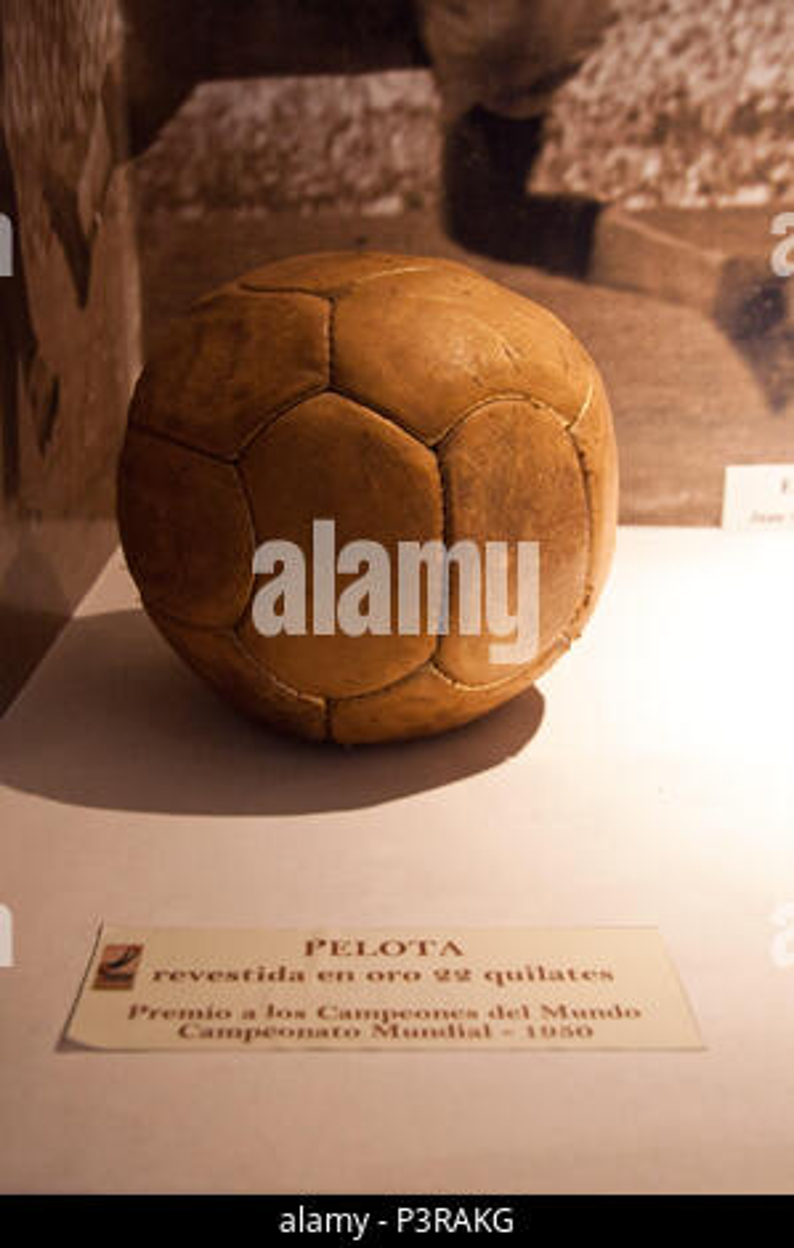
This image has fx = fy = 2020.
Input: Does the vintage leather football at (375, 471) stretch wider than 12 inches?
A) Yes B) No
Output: B)
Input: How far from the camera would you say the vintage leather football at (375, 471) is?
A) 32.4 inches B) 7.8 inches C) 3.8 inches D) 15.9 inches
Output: A)
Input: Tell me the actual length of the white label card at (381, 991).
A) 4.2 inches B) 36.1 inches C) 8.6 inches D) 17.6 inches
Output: C)
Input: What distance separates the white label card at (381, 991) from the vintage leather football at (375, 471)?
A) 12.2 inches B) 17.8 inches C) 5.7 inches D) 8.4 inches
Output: D)
